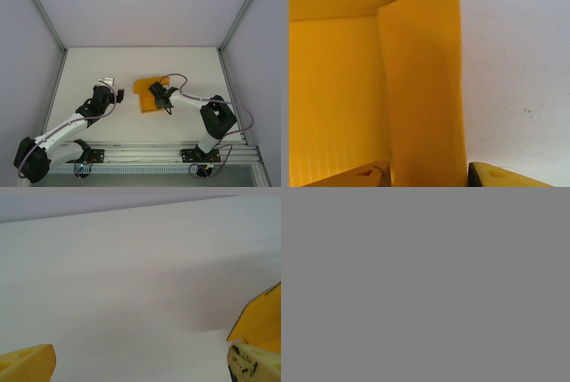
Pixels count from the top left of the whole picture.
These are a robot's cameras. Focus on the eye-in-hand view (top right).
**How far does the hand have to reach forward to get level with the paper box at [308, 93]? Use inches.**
That'd be 1.3 inches.

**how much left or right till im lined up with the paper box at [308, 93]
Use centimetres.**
6.0 centimetres to the left, approximately.

